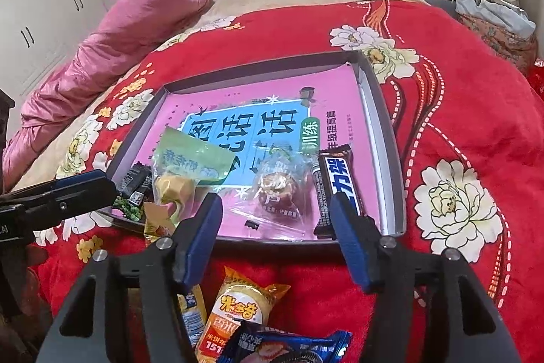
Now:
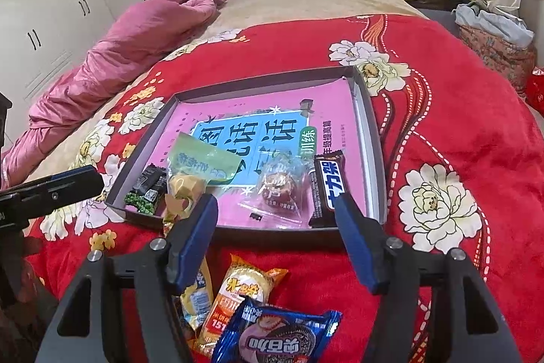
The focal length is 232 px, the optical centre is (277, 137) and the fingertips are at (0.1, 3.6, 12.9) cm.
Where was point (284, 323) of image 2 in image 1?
[287, 350]
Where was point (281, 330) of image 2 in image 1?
[283, 357]
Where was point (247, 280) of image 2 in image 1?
[243, 298]
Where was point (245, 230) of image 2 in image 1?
[239, 241]
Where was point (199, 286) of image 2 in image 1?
[189, 305]
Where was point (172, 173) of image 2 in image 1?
[157, 174]
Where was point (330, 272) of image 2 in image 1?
[339, 288]
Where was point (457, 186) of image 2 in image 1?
[474, 184]
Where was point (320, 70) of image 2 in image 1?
[322, 55]
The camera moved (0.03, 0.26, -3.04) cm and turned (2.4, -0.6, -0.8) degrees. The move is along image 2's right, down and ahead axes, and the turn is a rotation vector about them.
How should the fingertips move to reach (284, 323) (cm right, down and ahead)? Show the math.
In image 1: (287, 350)
Lens distortion: too large to triangulate
Estimated depth: about 11.3 cm
Right of the camera: about 0.4 cm
Down from the camera: about 11.9 cm
From the fingertips = (right, down, depth) - fingertips = (0.4, 11.9, 11.3) - (0.1, 3.6, 12.9) = (0.3, 8.3, -1.6) cm
If I closed now, would that point be between the fingertips? no
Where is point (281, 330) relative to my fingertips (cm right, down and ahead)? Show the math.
In image 1: (283, 357)
Lens distortion: too large to triangulate
Estimated depth: about 10.9 cm
Right of the camera: about 0.2 cm
Down from the camera: about 12.2 cm
From the fingertips = (right, down, depth) - fingertips = (0.2, 12.2, 10.9) - (0.1, 3.6, 12.9) = (0.1, 8.6, -2.0) cm
If I closed now, would that point be between the fingertips? no
